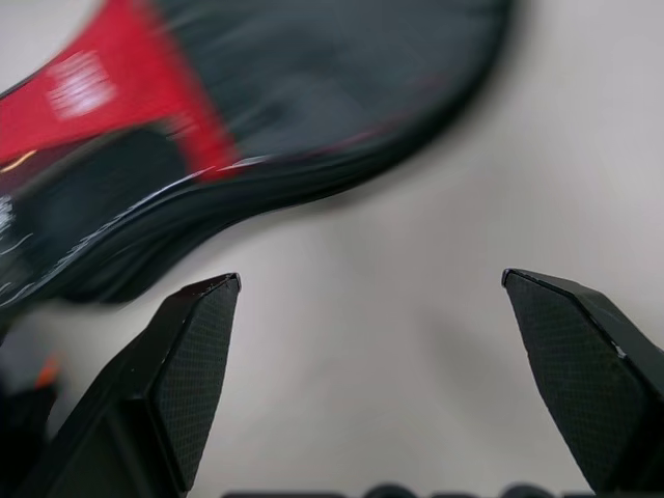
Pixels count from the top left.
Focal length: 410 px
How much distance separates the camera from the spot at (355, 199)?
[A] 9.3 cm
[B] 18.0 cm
B

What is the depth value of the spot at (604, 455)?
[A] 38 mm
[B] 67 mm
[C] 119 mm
B

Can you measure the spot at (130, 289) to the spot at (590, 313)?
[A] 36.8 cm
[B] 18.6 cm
B

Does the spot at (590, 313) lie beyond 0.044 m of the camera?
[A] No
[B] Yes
B

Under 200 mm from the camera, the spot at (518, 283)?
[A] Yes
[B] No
A

